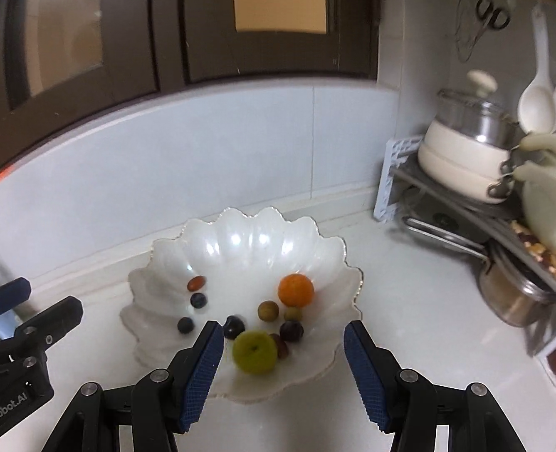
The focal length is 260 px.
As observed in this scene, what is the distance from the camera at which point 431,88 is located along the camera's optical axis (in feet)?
1.343

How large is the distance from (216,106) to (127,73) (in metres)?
0.157

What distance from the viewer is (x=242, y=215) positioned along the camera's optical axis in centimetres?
39.2

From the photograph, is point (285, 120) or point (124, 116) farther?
point (285, 120)

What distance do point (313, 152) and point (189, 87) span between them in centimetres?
22.4

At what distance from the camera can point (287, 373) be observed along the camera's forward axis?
0.744 feet

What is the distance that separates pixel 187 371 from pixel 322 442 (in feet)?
0.690

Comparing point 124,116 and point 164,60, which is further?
point 164,60

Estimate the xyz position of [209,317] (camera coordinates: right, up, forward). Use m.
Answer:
(-0.089, -0.116, 0.307)

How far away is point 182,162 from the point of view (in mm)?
335

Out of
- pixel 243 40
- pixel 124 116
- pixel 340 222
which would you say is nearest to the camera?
pixel 124 116

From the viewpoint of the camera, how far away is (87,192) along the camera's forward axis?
0.955 ft

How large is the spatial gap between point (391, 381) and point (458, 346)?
29.4cm

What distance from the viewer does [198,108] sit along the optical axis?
0.303 m

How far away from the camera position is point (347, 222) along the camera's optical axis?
476mm

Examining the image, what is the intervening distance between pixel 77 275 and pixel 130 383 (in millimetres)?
214

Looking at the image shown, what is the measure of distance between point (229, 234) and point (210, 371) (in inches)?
11.99

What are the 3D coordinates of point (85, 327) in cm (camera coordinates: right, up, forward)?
(-30.5, -14.7, 29.4)

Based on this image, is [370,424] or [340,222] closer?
[370,424]

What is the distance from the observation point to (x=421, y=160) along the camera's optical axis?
35.8 centimetres

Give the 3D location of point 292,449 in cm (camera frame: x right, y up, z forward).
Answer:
(1.3, -21.6, 17.9)

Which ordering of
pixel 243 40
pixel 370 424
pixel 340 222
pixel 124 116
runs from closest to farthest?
pixel 370 424, pixel 124 116, pixel 243 40, pixel 340 222

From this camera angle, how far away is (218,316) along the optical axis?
0.311 meters
